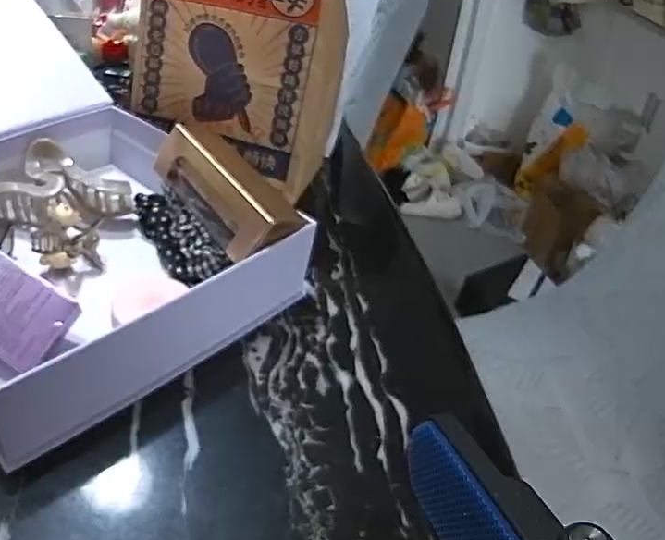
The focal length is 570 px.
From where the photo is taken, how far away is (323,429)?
0.989 feet

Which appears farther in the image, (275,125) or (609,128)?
(609,128)

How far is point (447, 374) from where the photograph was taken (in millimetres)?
356

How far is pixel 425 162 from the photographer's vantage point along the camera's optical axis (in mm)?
2101

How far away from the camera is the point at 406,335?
1.235 feet

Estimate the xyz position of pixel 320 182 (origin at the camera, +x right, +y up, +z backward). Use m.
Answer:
(-0.010, 0.078, -0.512)

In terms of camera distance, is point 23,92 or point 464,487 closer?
point 464,487

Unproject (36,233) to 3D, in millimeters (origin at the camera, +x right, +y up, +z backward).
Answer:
(-190, 23, -333)

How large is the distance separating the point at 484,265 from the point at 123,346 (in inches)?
65.67

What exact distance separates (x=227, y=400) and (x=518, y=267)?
141.6cm

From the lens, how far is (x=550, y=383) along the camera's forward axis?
29.39 inches

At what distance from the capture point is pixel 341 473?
11.10 inches

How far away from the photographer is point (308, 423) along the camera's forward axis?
0.30 metres

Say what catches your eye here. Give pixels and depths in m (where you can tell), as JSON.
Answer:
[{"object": "brown paper bag", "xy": [245, 34], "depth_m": 0.393}, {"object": "black dotted scrunchie", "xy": [180, 238], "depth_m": 0.348}, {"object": "pale lilac gift box", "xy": [97, 367], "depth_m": 0.247}, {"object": "purple card", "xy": [5, 307], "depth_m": 0.269}, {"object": "small gold-edged box", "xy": [227, 191], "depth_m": 0.327}, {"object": "round pink case", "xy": [143, 300]}]

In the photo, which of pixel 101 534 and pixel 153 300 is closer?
pixel 101 534

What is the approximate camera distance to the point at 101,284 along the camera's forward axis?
1.130 ft

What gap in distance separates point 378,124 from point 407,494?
1880 mm

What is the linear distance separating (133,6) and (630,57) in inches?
82.06
